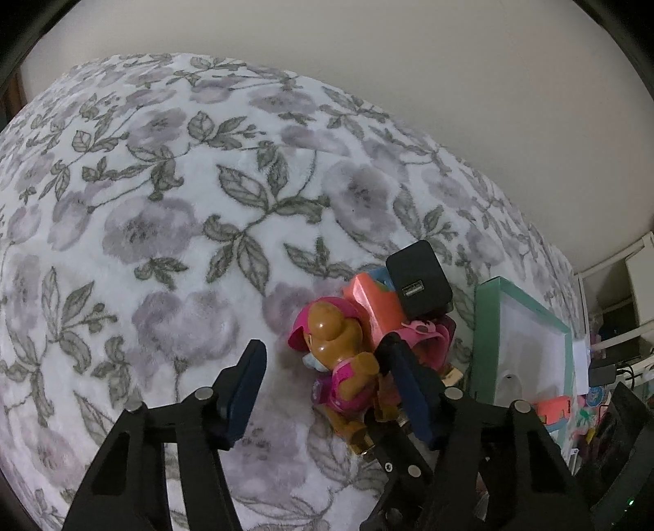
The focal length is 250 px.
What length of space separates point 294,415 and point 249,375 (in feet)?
0.197

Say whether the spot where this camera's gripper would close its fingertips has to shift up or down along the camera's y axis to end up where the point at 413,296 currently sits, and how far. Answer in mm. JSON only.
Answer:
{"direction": "up", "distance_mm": 26}

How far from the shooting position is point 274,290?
6.07 inches

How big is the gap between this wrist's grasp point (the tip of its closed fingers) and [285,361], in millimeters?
29

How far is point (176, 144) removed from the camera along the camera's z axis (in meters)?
0.166

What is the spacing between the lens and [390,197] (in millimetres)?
211

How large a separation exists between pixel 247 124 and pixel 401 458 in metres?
0.276

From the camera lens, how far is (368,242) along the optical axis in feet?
0.624

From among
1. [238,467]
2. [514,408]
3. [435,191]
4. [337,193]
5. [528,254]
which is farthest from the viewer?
[528,254]

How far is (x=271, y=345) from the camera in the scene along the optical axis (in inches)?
5.60

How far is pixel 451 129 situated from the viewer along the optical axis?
28.9 centimetres

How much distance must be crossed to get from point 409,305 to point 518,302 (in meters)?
0.177

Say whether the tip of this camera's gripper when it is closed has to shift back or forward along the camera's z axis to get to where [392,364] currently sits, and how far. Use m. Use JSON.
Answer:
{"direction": "back", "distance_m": 0.025}

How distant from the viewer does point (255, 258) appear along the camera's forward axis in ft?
0.516

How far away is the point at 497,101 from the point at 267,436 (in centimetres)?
45.2

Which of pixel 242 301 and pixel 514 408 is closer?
pixel 514 408

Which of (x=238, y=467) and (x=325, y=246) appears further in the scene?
(x=325, y=246)

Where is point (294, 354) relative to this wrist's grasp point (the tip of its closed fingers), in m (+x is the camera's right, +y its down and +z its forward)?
(-0.019, 0.009, 0.014)

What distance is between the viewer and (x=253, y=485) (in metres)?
0.107

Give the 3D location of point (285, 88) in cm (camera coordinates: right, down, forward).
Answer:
(-4.9, -23.1, 23.5)

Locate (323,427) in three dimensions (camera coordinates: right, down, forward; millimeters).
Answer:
(-1, 89, 134)

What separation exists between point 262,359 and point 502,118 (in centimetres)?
41.8

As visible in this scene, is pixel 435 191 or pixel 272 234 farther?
pixel 435 191

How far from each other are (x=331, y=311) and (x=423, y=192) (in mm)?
166

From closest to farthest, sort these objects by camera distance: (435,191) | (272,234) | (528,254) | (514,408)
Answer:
(514,408), (272,234), (435,191), (528,254)

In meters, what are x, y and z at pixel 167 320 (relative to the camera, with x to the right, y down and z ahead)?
(-0.093, 0.023, 0.126)

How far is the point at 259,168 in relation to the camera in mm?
180
